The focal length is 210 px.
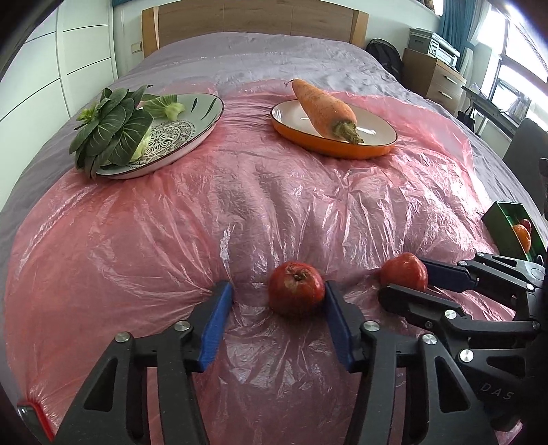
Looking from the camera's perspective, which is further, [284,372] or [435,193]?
[435,193]

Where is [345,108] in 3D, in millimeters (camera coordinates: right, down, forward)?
(79, -138, 198)

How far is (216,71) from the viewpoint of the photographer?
0.420 m

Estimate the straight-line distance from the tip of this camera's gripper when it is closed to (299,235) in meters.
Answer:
0.036

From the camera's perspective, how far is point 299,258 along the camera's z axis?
4.92 inches

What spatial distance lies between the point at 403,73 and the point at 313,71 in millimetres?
1422

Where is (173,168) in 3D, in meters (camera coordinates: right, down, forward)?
(-0.092, -0.056, 0.169)

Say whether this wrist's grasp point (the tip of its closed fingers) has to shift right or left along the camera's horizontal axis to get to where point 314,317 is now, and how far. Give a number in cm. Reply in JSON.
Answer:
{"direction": "right", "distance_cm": 2.2}

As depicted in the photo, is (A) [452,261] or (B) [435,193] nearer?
(A) [452,261]

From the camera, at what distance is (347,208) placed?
15.2 centimetres

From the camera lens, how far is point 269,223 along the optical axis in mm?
139

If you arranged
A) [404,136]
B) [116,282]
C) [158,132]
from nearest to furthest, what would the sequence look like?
[116,282] → [158,132] → [404,136]

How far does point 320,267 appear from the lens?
0.123m

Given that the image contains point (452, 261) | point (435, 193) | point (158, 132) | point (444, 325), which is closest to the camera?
point (444, 325)

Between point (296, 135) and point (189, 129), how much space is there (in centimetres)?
13.9

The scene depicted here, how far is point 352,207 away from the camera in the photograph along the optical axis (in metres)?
0.153

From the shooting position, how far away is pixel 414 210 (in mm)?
152

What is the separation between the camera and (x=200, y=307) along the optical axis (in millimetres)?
87

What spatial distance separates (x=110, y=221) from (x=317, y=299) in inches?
6.05

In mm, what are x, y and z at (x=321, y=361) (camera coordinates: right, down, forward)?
(24, 67, 91)

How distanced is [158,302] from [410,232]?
0.177 m

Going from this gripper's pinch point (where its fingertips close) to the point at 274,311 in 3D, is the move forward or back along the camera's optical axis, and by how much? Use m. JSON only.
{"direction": "back", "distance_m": 0.026}

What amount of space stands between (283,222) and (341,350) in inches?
3.51

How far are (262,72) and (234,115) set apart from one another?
28.4cm

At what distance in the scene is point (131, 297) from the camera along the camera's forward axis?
0.094 meters

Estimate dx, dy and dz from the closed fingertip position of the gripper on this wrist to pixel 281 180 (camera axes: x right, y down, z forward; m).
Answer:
(0.006, -0.076, 0.036)

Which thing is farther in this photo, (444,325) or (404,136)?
(404,136)
